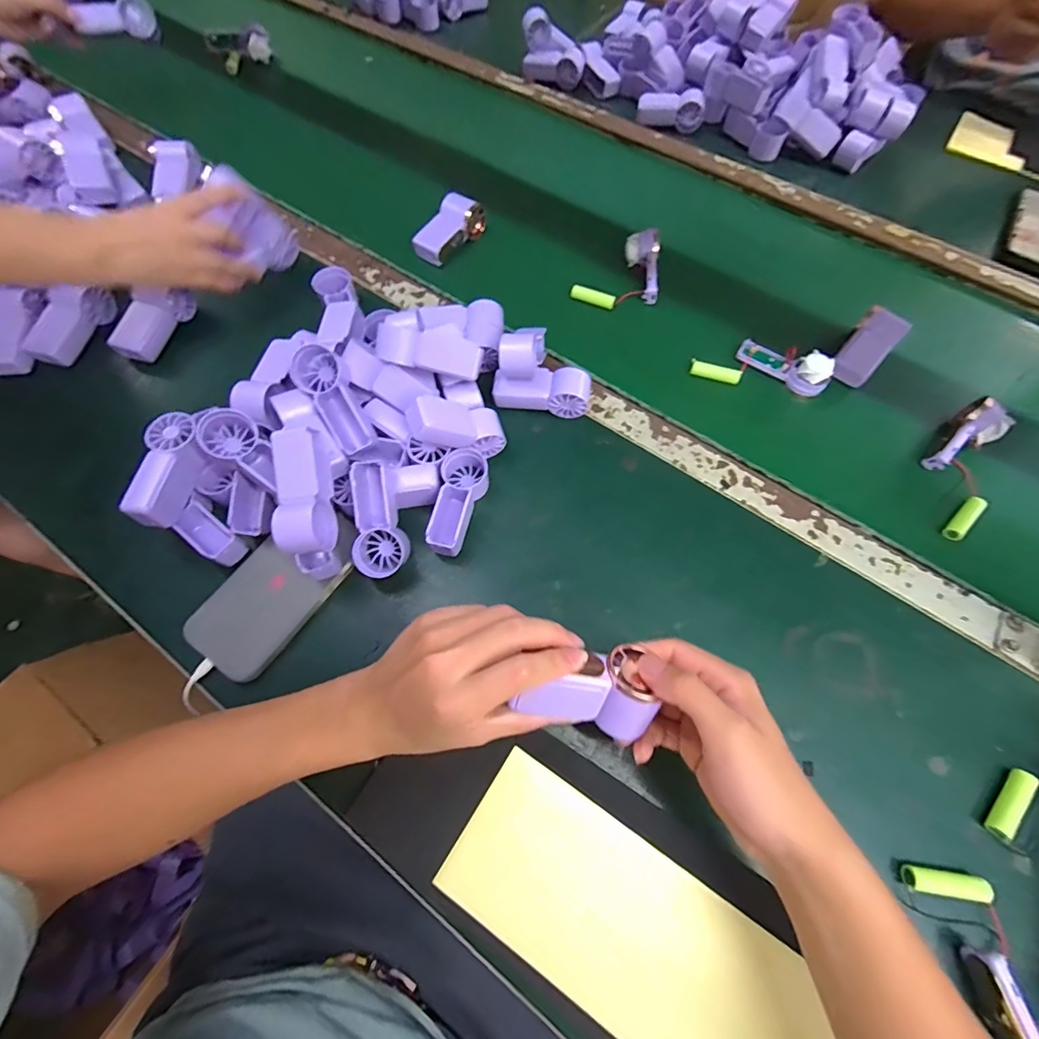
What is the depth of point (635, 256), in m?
0.542
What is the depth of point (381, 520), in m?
0.379
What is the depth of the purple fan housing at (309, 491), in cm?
36.0
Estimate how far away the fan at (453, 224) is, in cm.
58.3
